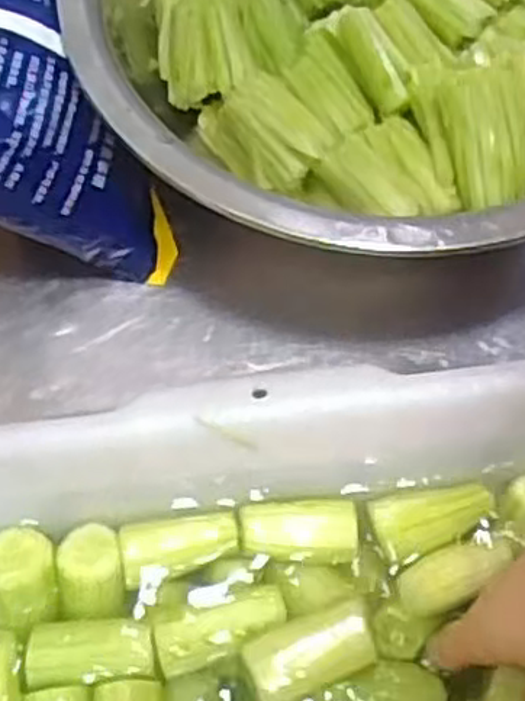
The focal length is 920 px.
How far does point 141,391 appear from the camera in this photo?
1.589 feet

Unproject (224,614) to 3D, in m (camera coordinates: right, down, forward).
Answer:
(-0.019, 0.128, 0.454)

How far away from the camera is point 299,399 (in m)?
0.45

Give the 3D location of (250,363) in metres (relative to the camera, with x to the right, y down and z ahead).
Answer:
(-0.007, 0.007, 0.493)

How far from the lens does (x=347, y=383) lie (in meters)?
0.45

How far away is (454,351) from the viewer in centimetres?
49.7

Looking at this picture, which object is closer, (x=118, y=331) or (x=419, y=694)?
(x=419, y=694)

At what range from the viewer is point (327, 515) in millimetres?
474

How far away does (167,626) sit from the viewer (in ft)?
1.47

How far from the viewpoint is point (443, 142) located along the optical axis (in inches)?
18.32

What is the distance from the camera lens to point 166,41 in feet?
1.76

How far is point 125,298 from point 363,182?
0.15 m

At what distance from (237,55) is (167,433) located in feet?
0.69

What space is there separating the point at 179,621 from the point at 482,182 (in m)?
0.26

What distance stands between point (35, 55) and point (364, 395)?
233 mm

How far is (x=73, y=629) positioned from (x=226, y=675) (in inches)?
3.09

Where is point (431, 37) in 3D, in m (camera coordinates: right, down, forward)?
(0.095, -0.176, 0.507)

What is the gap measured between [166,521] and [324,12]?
0.30 m

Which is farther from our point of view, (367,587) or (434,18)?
(434,18)

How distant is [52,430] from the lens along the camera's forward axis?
0.44 meters
